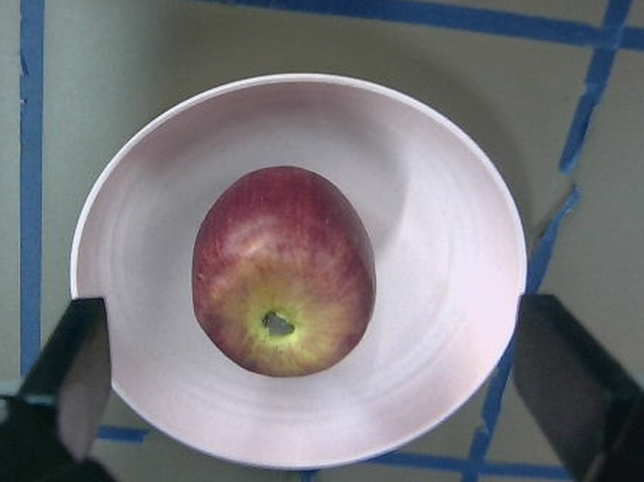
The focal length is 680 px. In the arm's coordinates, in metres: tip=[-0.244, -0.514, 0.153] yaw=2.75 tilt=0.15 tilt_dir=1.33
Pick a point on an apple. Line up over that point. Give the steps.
Apple: pixel (282, 265)
Where the gripper would land: (287, 136)
Gap right in the picture ≈ -0.003 m
Gap up in the picture ≈ -0.026 m
Picture right, in the arm's axes = (cos(yaw), sin(yaw)) = (cos(2.75), sin(2.75)) = (-0.924, 0.382)
Picture up, in the arm's axes = (-sin(yaw), cos(yaw)) = (-0.382, -0.924)
Move = gap right × picture right + gap up × picture up = -0.003 × (-0.924, 0.382) + (-0.026) × (-0.382, -0.924) = (0.013, 0.023) m
Goal = tip + move = (-0.244, -0.514) + (0.013, 0.023) = (-0.231, -0.491) m
Distance to move = √(0.013² + 0.023²) = 0.026 m
Lined up to begin with (within 0.02 m)? 0.026 ≥ 0.02, so no
